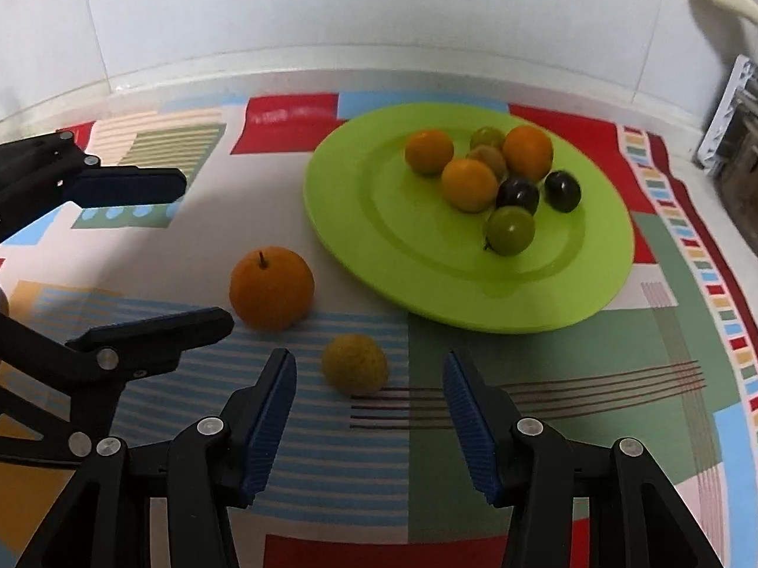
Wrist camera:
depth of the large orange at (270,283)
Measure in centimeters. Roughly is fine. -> 15 cm
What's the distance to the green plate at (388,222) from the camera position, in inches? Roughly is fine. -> 8 in
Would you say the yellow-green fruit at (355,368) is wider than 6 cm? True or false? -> false
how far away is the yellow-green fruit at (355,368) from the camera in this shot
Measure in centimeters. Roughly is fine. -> 14 cm
